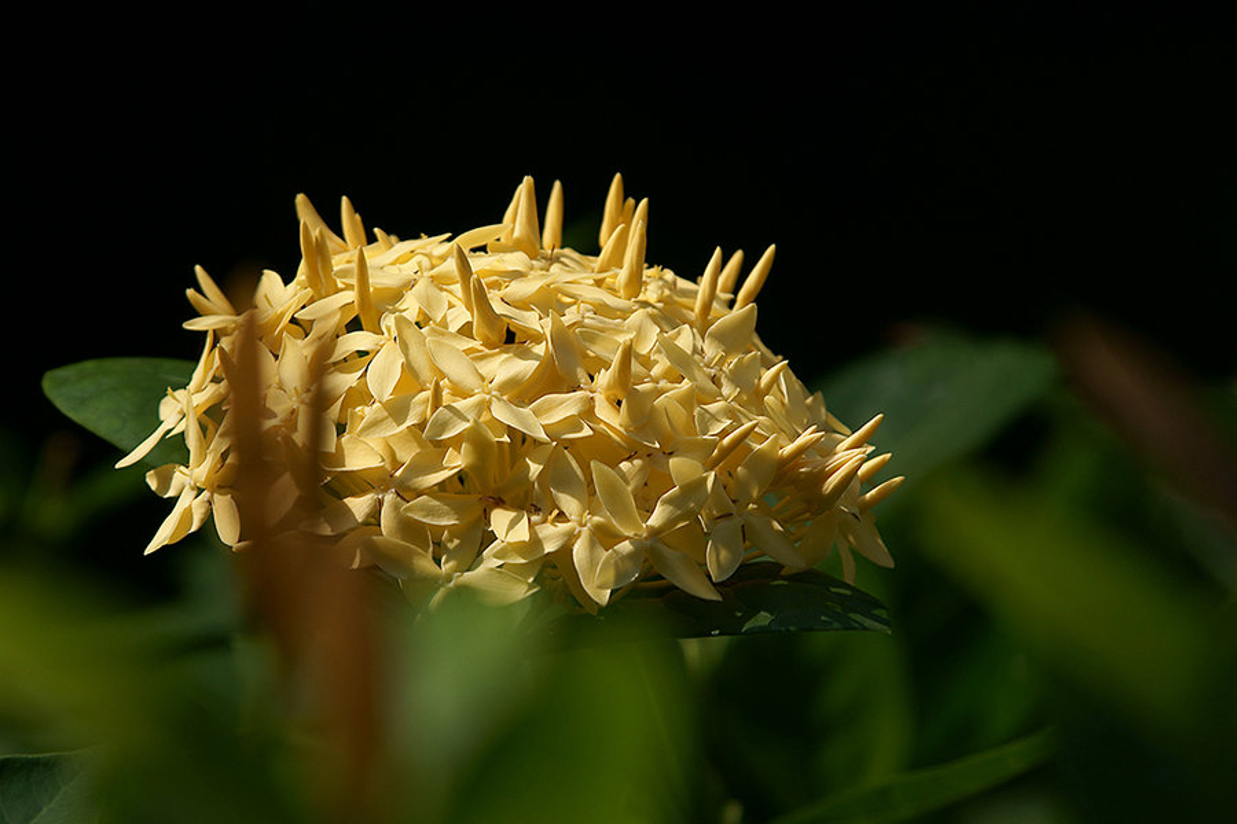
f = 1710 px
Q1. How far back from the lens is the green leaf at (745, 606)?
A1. 24.4 cm

